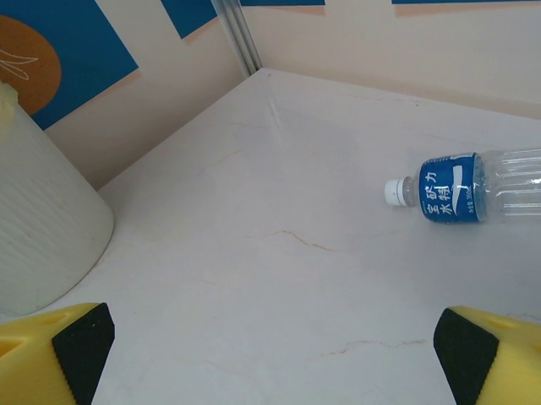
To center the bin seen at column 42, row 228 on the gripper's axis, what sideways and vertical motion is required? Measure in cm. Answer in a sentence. It's 29.9 centimeters left and 15.1 centimeters down in the gripper's frame.
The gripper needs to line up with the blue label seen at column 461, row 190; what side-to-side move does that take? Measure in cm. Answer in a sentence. The TCP must translate sideways to align with the blue label seen at column 461, row 190, by 16.9 centimeters right.
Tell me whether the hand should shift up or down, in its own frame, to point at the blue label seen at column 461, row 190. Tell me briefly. Move the gripper down.
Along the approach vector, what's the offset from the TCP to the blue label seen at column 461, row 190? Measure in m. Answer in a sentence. The along-axis distance from the fingertips to the blue label seen at column 461, row 190 works out to 0.202 meters.
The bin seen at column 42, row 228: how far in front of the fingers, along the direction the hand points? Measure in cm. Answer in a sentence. In the pointing direction, the distance still to close between the jaws and the bin seen at column 42, row 228 is 29.6 centimeters.
